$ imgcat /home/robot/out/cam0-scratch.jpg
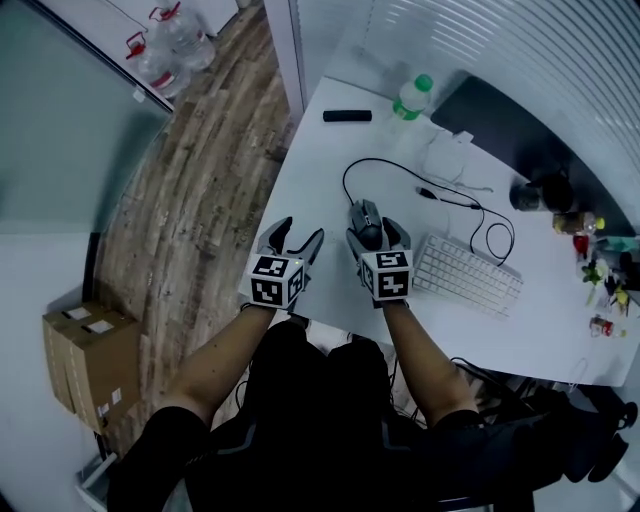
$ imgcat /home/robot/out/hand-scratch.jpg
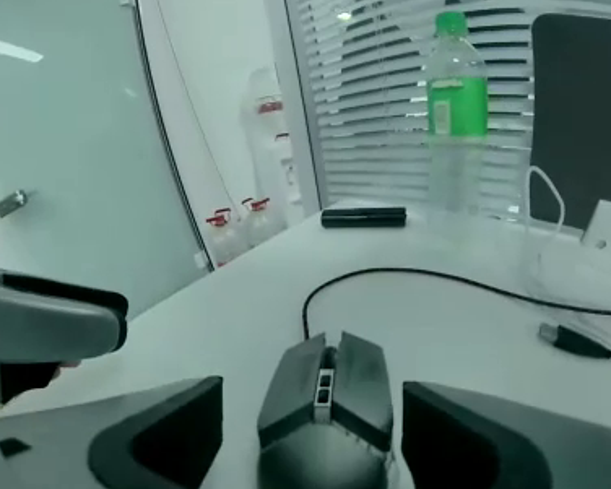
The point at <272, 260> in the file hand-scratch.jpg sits 292 mm from the camera.
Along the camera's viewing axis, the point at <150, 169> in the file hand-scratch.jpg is 1027 mm out.
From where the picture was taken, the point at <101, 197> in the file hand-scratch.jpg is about 918 mm away.
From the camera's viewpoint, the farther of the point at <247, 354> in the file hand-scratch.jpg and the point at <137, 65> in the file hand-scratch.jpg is the point at <137, 65> in the file hand-scratch.jpg.
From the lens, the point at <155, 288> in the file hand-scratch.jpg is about 1136 mm away.
